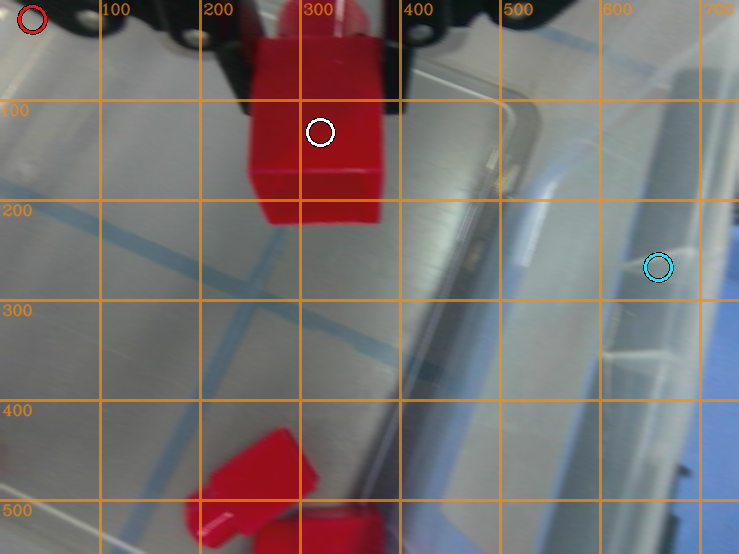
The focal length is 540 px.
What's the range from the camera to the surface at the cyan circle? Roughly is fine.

5 in

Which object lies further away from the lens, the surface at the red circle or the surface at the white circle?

the surface at the red circle

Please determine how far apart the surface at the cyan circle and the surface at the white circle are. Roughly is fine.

4 in

